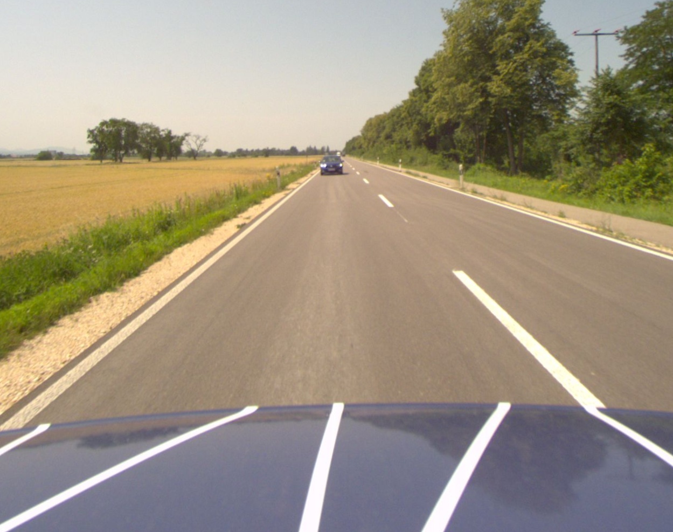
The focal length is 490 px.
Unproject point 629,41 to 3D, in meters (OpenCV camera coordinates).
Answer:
(28.55, -21.61, 44.08)

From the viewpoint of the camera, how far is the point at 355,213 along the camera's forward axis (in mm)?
13448

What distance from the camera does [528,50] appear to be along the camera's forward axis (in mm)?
32731

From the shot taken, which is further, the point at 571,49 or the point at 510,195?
the point at 571,49

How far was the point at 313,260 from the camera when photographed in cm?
792

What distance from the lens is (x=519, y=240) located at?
31.3ft

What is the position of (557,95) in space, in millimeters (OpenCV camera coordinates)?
(17160, -13065, 35929)

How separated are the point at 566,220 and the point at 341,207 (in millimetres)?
6449

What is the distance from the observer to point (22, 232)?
1533 centimetres

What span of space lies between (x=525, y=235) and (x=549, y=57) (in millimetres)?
29548

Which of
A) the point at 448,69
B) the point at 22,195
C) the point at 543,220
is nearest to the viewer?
the point at 543,220

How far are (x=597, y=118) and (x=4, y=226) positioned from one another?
86.5 ft

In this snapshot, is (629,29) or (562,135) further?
(629,29)

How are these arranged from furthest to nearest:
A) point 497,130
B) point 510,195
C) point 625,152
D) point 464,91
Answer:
point 497,130 → point 464,91 → point 625,152 → point 510,195

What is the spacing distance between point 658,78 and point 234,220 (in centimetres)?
4531

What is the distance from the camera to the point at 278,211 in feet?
48.4

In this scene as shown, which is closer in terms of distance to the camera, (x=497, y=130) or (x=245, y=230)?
(x=245, y=230)

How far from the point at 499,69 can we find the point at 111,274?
3922 centimetres

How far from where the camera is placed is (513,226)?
11286mm

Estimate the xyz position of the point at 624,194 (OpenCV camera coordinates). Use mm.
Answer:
(9754, -2418, 16457)

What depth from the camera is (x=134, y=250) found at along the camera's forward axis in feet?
31.3

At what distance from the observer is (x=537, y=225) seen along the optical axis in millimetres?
11517

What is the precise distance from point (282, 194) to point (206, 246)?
11.6 m
